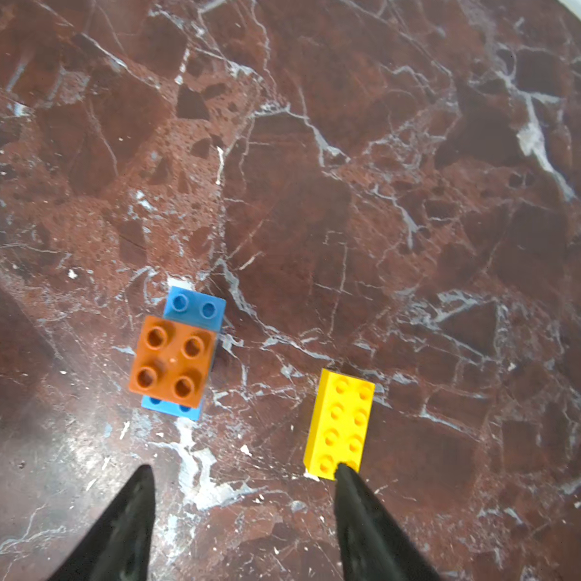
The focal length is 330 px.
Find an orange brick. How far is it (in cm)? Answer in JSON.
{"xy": [174, 349], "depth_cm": 14.2}
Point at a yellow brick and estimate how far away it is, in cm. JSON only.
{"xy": [345, 394], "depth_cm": 21.8}
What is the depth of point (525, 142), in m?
0.255
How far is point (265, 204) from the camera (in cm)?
24.6
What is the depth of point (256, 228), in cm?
24.4
